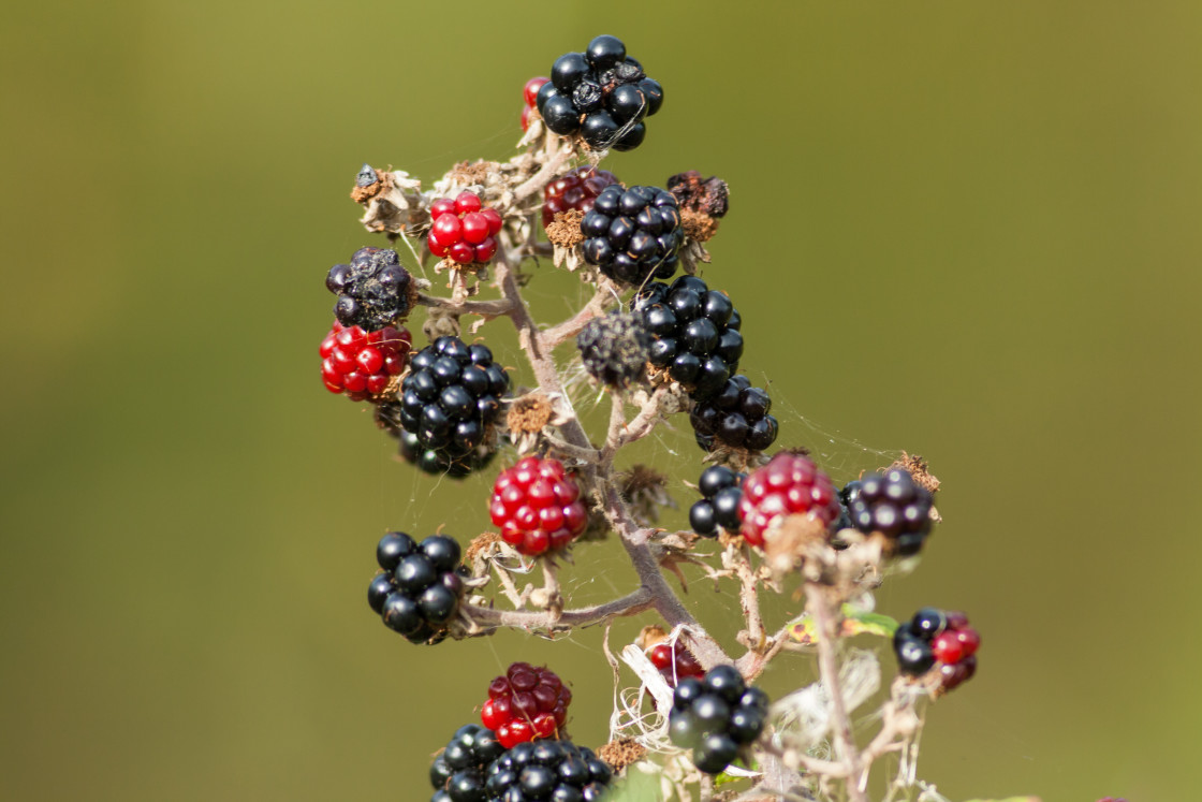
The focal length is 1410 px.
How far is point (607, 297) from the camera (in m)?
0.229
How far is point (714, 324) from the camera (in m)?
0.220
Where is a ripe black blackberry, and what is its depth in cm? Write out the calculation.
Location: (451, 404)
Endpoints: (439, 471), (462, 340)
Apparent span = √((462 − 439)² + (471 − 340)²) = 133 px
Real span ≈ 2.0 cm
Distance from the camera = focal length × real span ÷ apparent span = 1410 × 2.0 ÷ 133 = 21.2 cm
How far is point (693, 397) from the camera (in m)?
0.226
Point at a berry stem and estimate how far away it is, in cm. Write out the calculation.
Location: (561, 618)
Endpoints: (474, 621), (653, 603)
Apparent span = √((653 − 474)² + (621 − 603)²) = 180 px
Real span ≈ 2.7 cm
Distance from the camera = focal length × real span ÷ apparent span = 1410 × 2.7 ÷ 180 = 21.2 cm
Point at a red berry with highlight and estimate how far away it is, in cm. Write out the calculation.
Location: (785, 494)
Endpoints: (739, 511), (830, 479)
Apparent span = √((830 − 739)² + (511 − 479)²) = 96 px
Real span ≈ 1.3 cm
Distance from the camera = focal length × real span ÷ apparent span = 1410 × 1.3 ÷ 96 = 19.1 cm
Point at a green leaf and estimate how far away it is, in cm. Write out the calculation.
Location: (849, 625)
Endpoints: (785, 630), (895, 622)
Apparent span = √((895 − 785)² + (630 − 622)²) = 110 px
Real span ≈ 1.6 cm
Distance from the camera = focal length × real span ÷ apparent span = 1410 × 1.6 ÷ 110 = 20.5 cm
